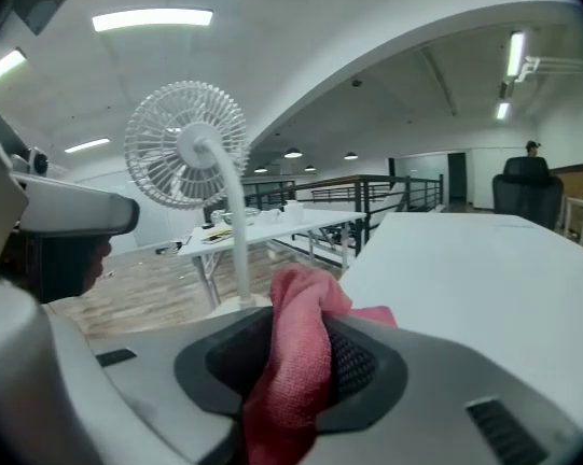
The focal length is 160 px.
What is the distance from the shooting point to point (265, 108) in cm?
241.5

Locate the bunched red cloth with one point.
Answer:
[294,363]

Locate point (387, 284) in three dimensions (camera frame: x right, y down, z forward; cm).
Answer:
(12.4, 6.9, 18.8)

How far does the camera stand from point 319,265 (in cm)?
188.5

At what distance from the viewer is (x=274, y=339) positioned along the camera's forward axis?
3.70 inches

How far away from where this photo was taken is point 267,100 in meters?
2.30

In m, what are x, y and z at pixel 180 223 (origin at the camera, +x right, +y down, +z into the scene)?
(-3.186, -0.239, 4.156)

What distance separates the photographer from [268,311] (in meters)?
0.10

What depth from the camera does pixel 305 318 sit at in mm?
93

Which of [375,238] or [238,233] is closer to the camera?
[238,233]

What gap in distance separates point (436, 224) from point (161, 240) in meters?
5.41

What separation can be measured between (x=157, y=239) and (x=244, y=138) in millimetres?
5205

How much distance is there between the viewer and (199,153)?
139 millimetres

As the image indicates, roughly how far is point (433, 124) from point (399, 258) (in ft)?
19.32

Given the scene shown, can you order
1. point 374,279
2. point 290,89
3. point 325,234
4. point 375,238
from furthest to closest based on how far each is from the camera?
point 290,89
point 325,234
point 375,238
point 374,279

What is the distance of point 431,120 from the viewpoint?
319.0 cm

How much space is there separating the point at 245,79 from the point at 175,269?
12.607 feet

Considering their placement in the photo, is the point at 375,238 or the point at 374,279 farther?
the point at 375,238
